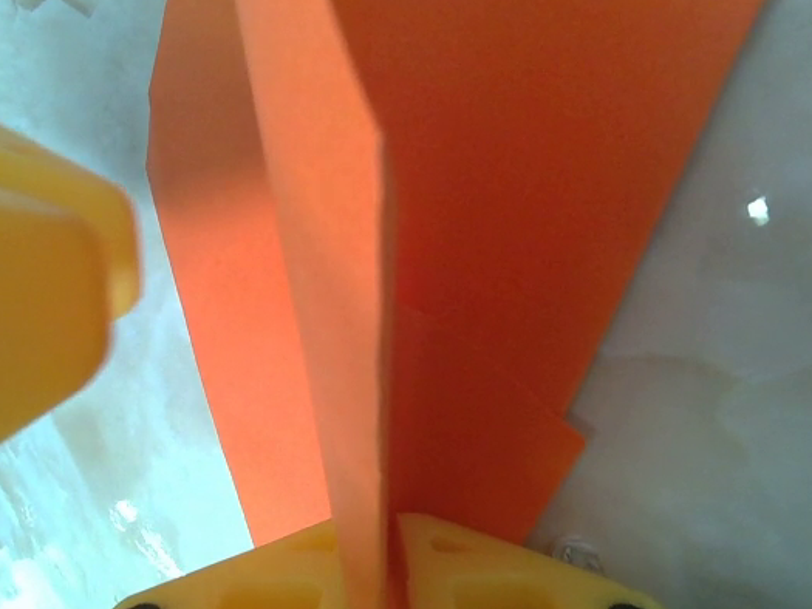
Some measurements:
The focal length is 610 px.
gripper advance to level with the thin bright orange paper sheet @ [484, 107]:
1 cm.
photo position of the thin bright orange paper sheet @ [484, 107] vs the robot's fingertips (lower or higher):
Higher.
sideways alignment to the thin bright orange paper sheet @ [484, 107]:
Right: 1 cm.
